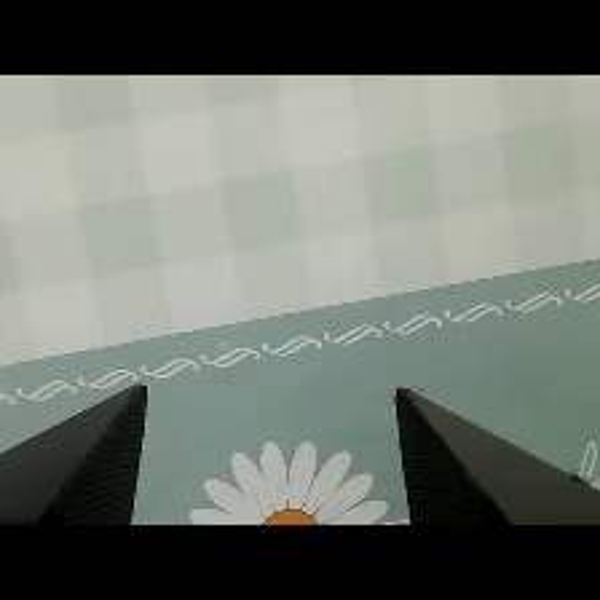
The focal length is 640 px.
Estimate the distance between the camera and pixel 81,362. Give it in m. Format: JSON
Answer: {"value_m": 0.348}
How far is pixel 111,188 from me, looking through this camera, in m? Format: JSON
Answer: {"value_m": 0.337}
Need depth of pixel 443,290 from the camera. Give it in m. Format: JSON
Answer: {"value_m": 0.355}
Tell me the distance between the camera and pixel 57,317. Give it in m. Format: JSON
Answer: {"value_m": 0.344}
What's the distance to pixel 459,293 from the camera position, in m? Format: JSON
Answer: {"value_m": 0.356}
how far is pixel 459,293 from pixel 111,188 in real life
Give it in m. Format: JSON
Answer: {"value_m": 0.196}
How far into the scene is pixel 306,346, counting from the camera, in m? Format: JSON
Answer: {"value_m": 0.355}
Can you tell how far pixel 542,413 is from the camera, in m? Format: JSON
Answer: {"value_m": 0.369}
